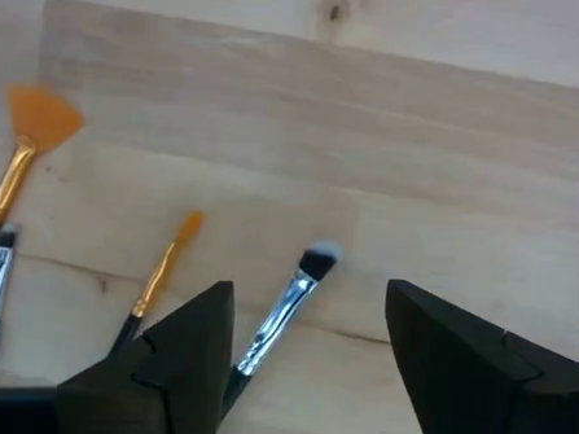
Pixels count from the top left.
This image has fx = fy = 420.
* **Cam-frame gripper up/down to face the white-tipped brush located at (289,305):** down
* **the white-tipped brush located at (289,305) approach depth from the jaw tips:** 31 mm
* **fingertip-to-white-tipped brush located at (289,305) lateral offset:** 7 mm left
